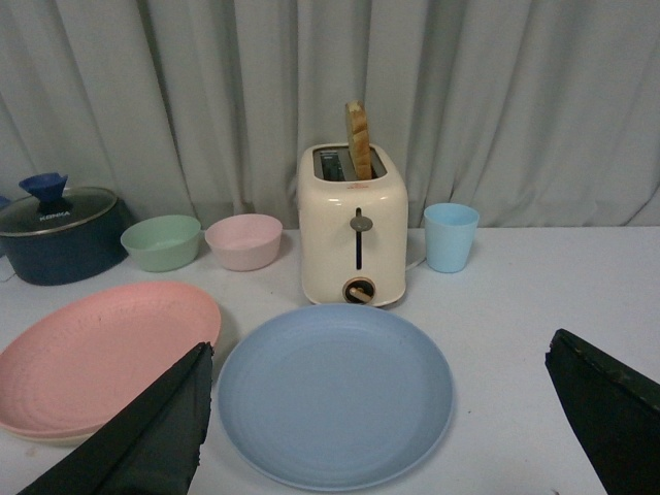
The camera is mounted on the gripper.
Does pointing the jaws straight at the blue plate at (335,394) require an upward or a downward shift in the gripper camera image? Return JSON. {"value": "down"}
What's the range from the camera to the blue plate? Use inches. No need to be exact. Return JSON. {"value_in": 16}
